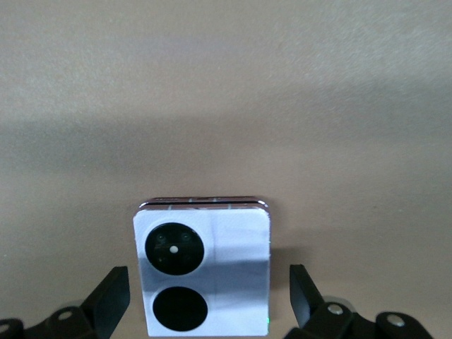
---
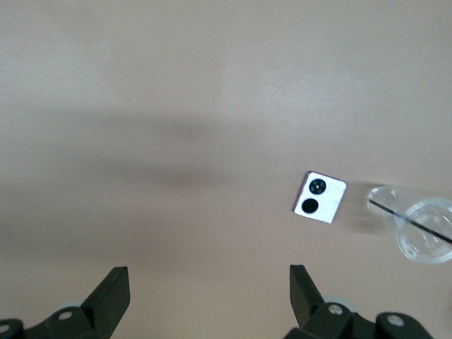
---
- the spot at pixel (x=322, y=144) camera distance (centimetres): 50
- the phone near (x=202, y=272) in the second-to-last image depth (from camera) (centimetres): 15
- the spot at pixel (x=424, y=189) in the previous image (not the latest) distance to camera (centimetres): 15
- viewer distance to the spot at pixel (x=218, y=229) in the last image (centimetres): 55
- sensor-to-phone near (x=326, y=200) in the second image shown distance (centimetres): 51
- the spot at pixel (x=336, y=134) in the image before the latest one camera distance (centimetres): 14
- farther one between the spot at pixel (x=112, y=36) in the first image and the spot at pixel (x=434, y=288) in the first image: spot at pixel (x=434, y=288) in the first image
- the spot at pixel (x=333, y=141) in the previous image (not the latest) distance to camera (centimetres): 15
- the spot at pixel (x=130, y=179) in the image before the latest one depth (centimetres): 15
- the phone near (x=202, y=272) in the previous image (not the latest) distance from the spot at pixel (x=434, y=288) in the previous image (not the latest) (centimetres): 14
